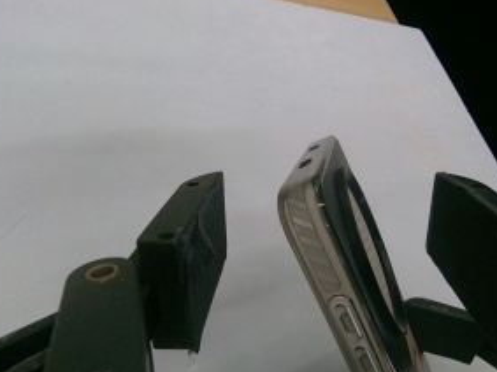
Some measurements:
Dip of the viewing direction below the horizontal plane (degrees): 52
